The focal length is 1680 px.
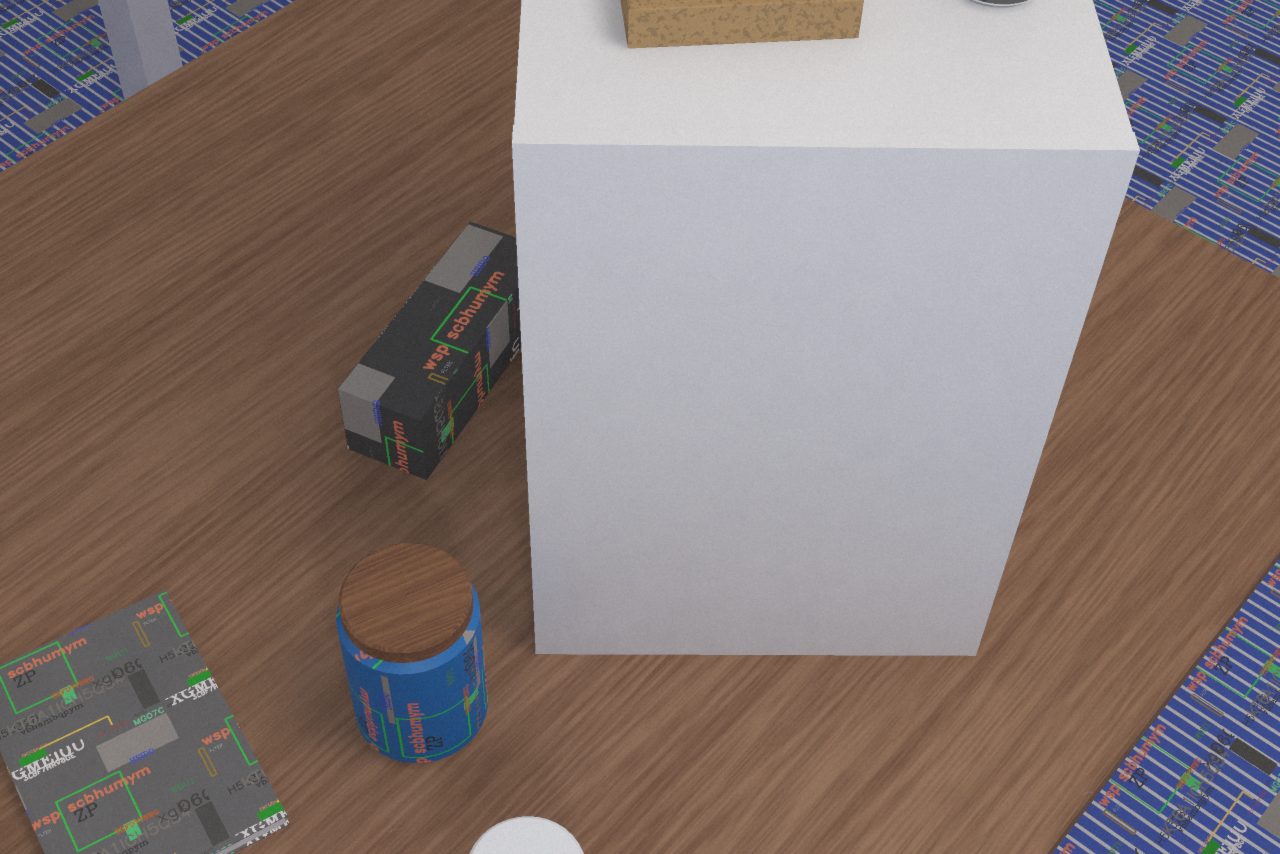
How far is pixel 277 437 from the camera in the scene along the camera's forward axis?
127.4 cm

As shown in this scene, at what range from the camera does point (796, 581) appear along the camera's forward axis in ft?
3.580

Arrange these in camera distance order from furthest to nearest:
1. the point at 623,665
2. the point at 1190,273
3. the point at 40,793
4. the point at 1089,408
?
the point at 1190,273 → the point at 1089,408 → the point at 623,665 → the point at 40,793

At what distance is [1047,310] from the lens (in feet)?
2.952

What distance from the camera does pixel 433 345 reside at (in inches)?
48.95

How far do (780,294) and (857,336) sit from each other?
0.180 feet

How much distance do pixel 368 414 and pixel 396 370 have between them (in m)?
0.038

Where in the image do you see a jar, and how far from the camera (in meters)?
[413,652], 0.999 meters

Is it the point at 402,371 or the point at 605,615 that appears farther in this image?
the point at 402,371

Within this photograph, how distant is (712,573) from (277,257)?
52.6 centimetres

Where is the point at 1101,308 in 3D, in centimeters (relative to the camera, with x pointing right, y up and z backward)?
(38.0, 9.7, -138.2)

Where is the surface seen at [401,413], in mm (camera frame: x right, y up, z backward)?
(-171, 10, -1201)

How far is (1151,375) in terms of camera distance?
1.335 metres

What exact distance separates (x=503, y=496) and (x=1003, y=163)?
537mm

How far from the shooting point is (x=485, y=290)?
1.281m

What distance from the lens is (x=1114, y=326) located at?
1.369 metres

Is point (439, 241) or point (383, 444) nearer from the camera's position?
point (383, 444)

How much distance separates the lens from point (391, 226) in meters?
1.426
